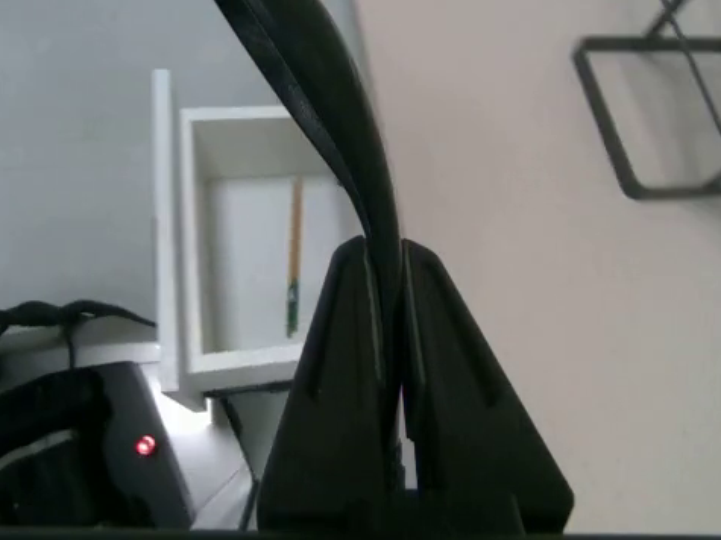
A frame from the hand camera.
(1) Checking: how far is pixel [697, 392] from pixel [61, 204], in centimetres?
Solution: 116.0
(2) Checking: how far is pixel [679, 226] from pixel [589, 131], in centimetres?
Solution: 9.1
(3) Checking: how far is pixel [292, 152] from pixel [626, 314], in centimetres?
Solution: 49.2
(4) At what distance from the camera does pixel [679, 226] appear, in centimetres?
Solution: 34.9
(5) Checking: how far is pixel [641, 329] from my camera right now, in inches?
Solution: 12.2
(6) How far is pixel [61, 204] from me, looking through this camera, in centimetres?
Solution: 105.7
